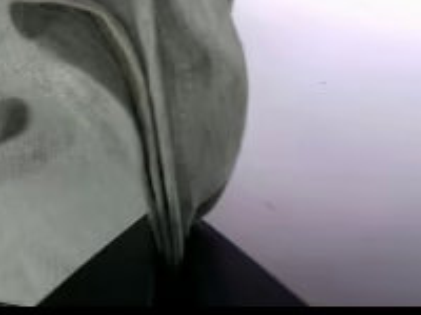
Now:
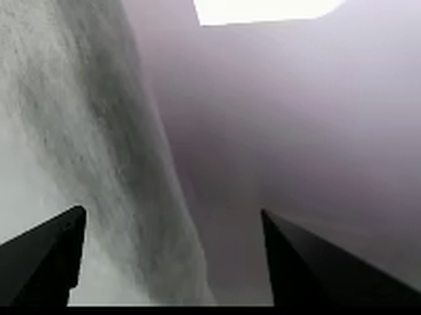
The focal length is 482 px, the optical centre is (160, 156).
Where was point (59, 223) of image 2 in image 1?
on the gripper
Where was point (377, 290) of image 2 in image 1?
on the gripper
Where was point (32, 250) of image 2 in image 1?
on the gripper
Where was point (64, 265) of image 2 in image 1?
on the gripper
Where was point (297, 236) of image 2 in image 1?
on the gripper
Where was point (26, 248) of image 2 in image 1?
on the gripper
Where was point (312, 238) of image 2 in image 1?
on the gripper
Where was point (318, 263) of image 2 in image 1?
on the gripper
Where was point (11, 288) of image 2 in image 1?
on the gripper
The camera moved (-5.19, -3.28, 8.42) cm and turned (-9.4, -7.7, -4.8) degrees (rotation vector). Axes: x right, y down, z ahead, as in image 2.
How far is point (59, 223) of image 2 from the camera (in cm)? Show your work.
In image 1: it moves with the camera, so can't triangulate
Estimated depth: about 17.7 cm
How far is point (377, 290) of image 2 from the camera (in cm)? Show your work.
In image 1: it moves with the camera, so can't triangulate
Estimated depth: about 13.2 cm
